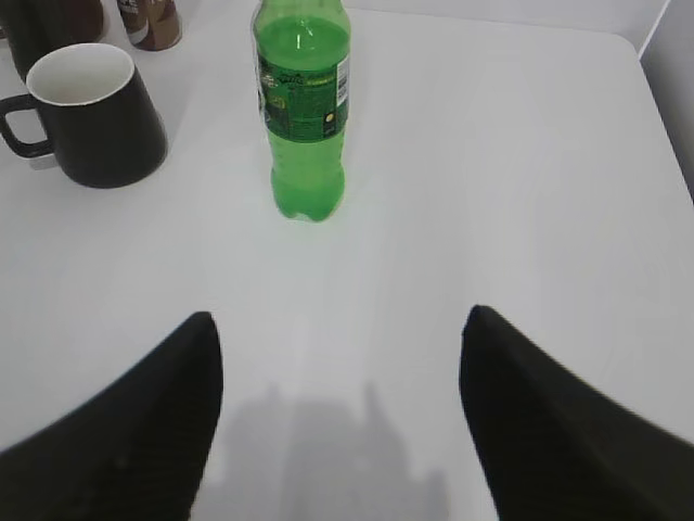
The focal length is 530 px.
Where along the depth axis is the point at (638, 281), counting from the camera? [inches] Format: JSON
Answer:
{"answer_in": 15.5}
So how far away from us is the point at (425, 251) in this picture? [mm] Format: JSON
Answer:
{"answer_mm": 406}
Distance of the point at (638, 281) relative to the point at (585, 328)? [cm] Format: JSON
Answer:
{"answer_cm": 6.4}
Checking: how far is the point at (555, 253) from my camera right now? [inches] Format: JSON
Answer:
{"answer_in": 16.1}
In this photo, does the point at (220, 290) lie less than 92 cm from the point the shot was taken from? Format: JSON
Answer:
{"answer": true}
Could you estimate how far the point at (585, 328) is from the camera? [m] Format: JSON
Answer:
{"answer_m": 0.367}
